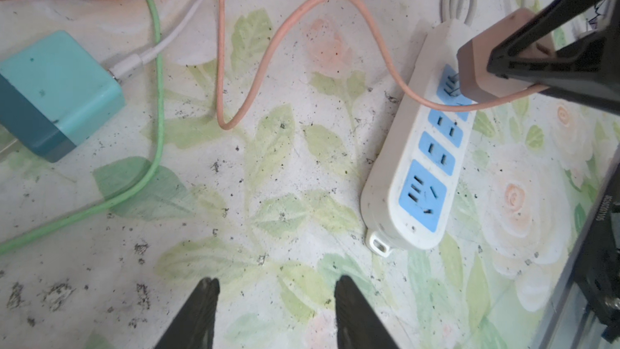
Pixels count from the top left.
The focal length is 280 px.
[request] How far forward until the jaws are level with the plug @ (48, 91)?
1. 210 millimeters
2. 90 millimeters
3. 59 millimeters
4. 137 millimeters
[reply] 3
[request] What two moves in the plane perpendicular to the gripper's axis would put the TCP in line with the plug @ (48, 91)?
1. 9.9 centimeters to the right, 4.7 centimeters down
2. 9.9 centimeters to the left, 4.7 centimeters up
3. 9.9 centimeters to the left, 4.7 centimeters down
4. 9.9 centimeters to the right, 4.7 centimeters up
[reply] 2
